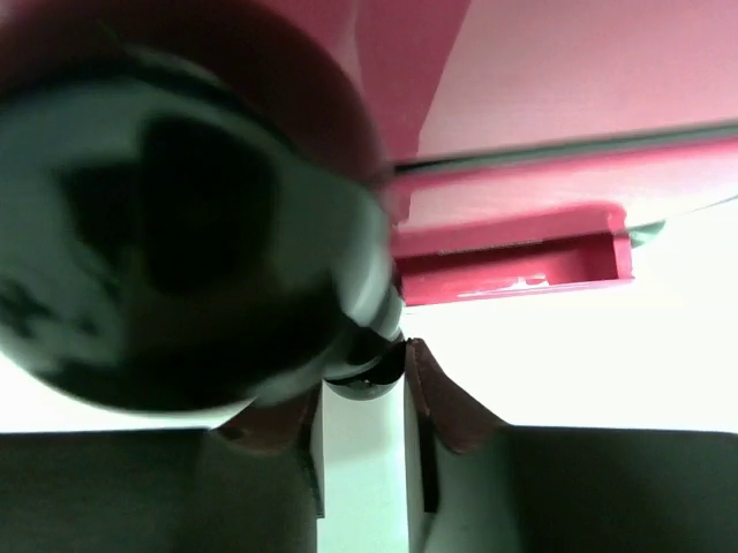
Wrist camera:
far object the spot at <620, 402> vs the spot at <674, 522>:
the spot at <620, 402>
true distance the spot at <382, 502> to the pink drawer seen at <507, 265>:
0.100 m
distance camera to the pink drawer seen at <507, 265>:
0.155 m
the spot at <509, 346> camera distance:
0.177 m
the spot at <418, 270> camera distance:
0.150 m
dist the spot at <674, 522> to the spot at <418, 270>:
0.122 m
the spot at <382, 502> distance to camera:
0.170 m
